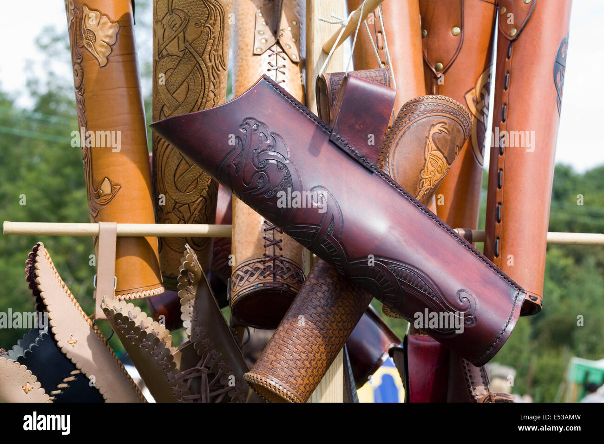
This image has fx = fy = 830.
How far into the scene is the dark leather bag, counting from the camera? 97.4 cm
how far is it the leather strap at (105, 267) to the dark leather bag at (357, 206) 36.5 cm
